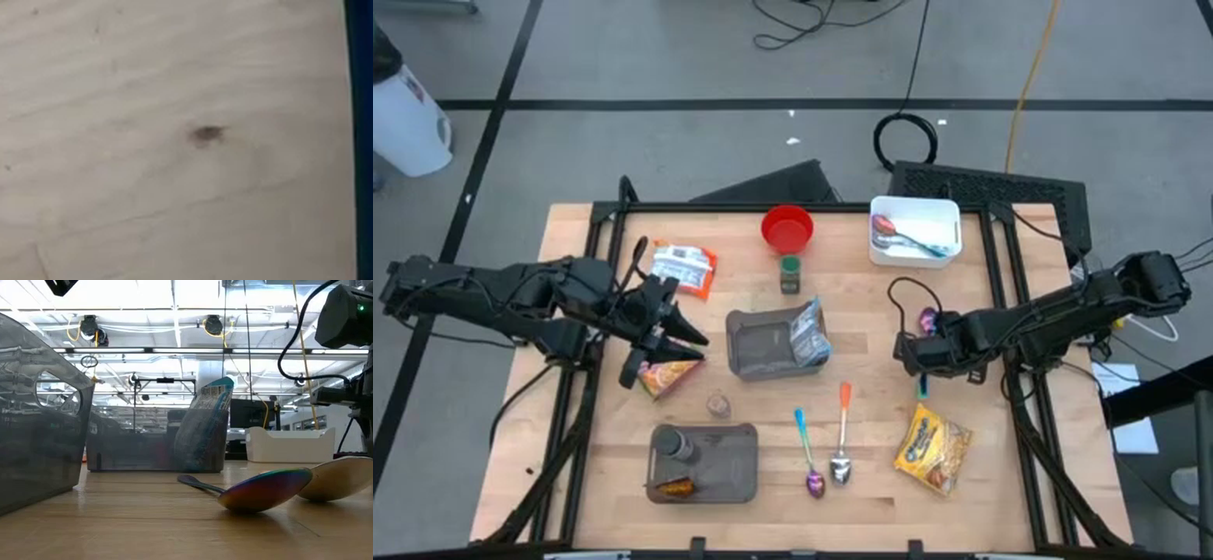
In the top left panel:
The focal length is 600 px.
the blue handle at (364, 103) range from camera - 10.5 centimetres
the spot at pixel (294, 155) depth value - 11.2 centimetres
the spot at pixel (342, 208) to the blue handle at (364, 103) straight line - 2.0 centimetres
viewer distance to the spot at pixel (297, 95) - 11.0 centimetres
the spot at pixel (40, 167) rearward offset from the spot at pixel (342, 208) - 2.2 centimetres
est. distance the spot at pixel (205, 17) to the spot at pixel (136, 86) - 1.9 centimetres
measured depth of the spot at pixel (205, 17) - 11.4 centimetres
